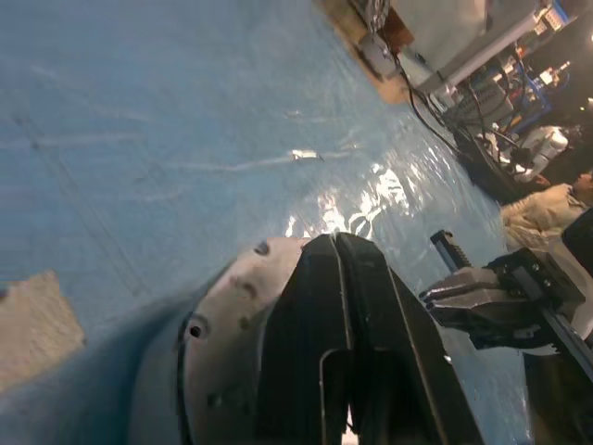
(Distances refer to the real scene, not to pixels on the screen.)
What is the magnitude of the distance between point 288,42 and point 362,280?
0.368 m

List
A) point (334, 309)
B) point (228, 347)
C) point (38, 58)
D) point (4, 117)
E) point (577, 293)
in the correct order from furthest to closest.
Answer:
point (577, 293) → point (38, 58) → point (4, 117) → point (228, 347) → point (334, 309)

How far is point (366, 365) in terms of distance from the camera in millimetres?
61

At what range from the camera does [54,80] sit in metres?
0.145

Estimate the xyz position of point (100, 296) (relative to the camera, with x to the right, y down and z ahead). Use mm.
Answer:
(-61, 22, 113)

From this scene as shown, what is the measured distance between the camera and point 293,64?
0.352 m

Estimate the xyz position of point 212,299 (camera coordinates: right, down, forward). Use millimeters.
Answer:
(-22, 20, 97)

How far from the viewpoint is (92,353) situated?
102 mm

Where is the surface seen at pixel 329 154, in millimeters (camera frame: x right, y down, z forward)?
(28, -58, 300)

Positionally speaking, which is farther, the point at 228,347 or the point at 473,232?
the point at 473,232

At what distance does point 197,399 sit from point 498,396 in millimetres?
298

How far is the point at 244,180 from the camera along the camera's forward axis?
20.0 centimetres

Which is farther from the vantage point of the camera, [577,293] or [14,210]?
[577,293]

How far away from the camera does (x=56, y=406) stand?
0.294ft

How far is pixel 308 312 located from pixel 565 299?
19.5cm

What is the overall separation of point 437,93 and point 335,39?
278 mm

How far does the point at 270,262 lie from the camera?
0.114 metres

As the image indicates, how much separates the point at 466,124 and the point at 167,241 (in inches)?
29.22

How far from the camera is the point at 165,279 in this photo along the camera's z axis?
5.22 inches

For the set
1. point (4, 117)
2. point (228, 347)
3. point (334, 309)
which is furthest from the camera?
point (4, 117)

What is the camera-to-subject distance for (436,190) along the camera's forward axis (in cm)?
47.6

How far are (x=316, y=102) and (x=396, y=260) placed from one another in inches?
6.54

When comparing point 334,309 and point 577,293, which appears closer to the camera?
point 334,309
